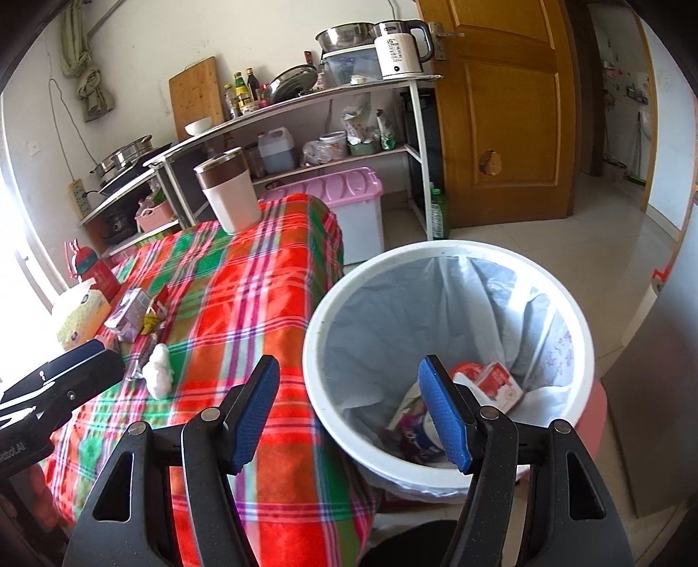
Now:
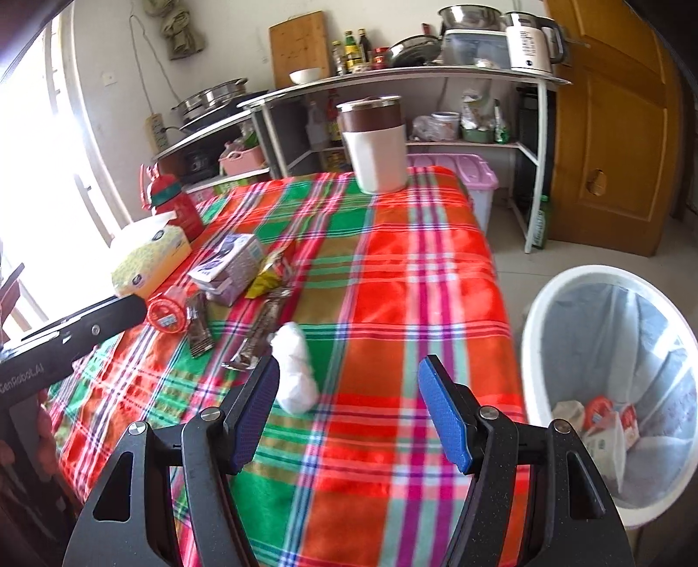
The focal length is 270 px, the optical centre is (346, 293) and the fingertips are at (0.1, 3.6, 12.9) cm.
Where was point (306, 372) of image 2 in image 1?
[166, 373]
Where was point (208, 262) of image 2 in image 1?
[115, 314]
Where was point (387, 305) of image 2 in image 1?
[218, 320]
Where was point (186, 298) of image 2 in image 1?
[108, 343]
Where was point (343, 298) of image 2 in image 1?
[194, 321]
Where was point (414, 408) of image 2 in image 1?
[224, 385]
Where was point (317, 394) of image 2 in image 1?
[170, 385]
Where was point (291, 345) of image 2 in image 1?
[157, 357]
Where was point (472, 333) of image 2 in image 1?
[268, 328]
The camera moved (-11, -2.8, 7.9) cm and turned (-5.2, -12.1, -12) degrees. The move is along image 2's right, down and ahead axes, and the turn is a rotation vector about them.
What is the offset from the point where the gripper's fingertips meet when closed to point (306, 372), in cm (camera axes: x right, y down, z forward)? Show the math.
Match in image 1: (166, 373)
Lens distortion: too large to triangulate
Depth by eye: about 15.6 cm
Right of the camera: about -2.4 cm
Down from the camera: about 4.7 cm
From the fingertips = (right, down, depth) - fingertips = (-2.4, 4.7, 15.6) - (0.1, 3.6, 12.9) = (-2.5, 1.1, 2.7) cm
If I closed now, would that point be between the fingertips? no
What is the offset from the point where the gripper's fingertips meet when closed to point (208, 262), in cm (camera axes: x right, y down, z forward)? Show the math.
Match in image 1: (115, 314)
Lens distortion: too large to triangulate
Depth by eye: about 25.1 cm
Right of the camera: about -14.3 cm
Down from the camera: about -3.2 cm
From the fingertips = (right, down, depth) - fingertips = (-14.3, -3.2, 25.1) - (0.1, 3.6, 12.9) = (-14.4, -6.8, 12.2) cm
If I closed now, would that point be between the fingertips? no
